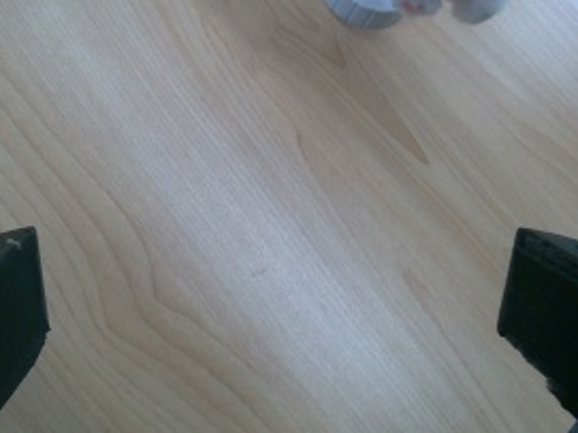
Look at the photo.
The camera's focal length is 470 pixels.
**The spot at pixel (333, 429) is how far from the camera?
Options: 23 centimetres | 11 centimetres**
23 centimetres

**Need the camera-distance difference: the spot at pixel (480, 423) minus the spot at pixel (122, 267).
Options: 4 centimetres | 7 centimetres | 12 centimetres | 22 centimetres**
4 centimetres

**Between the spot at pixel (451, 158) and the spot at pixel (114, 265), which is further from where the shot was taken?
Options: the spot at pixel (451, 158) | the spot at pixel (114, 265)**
the spot at pixel (451, 158)

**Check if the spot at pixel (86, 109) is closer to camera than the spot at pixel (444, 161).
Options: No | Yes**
Yes

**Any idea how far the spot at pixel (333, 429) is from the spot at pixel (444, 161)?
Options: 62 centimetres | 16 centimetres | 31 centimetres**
16 centimetres

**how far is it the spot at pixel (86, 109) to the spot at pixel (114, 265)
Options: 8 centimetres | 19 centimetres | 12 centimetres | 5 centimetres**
8 centimetres

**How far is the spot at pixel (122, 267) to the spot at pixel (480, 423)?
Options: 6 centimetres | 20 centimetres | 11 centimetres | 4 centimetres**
20 centimetres

